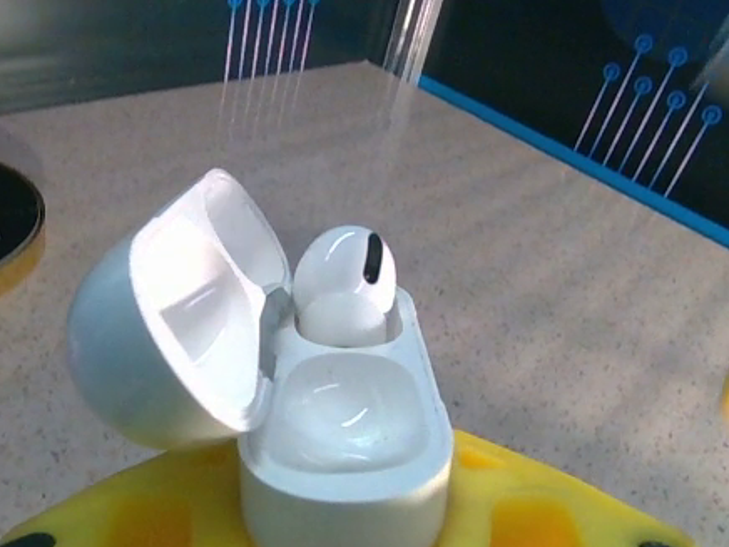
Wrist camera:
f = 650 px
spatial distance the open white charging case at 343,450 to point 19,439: 28 cm
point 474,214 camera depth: 55 cm
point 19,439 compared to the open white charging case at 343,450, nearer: the open white charging case at 343,450
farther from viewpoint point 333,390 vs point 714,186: point 714,186
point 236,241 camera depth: 9 cm
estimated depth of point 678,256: 58 cm
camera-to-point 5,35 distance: 47 cm
